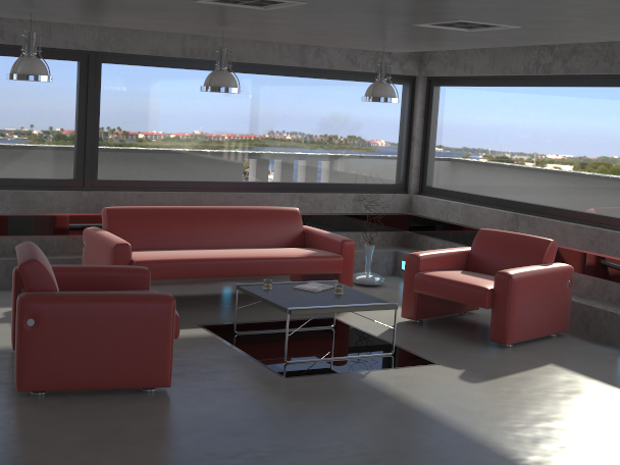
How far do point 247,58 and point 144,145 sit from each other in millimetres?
1546

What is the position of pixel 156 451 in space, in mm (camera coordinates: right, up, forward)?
(-866, -1233, 5087)

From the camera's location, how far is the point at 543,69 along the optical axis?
9634mm

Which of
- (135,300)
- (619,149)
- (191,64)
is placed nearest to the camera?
(135,300)

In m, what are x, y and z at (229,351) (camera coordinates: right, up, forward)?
(-0.65, -0.95, 7.27)

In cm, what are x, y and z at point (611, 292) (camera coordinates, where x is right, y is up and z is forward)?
(286, -56, 894)

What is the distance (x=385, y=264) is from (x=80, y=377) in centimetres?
590

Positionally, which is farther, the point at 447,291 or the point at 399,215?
the point at 399,215

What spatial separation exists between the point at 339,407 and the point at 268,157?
509 cm

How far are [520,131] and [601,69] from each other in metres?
1.40

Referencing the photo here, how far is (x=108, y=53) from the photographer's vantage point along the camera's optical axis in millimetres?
9486

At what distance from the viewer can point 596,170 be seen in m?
9.31

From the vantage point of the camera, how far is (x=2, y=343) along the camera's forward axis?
275 inches

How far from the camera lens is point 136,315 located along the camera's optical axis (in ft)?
19.4

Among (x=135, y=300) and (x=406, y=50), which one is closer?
(x=135, y=300)

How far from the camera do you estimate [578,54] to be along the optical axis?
30.2 feet

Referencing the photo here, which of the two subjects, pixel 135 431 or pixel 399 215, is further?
pixel 399 215

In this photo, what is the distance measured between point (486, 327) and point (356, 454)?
3770 millimetres

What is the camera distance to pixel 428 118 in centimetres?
1152

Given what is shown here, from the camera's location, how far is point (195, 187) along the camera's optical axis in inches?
403

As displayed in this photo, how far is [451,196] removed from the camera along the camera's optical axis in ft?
36.6

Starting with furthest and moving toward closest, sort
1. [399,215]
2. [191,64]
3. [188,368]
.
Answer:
[399,215] > [191,64] > [188,368]

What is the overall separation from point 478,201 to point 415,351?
137 inches
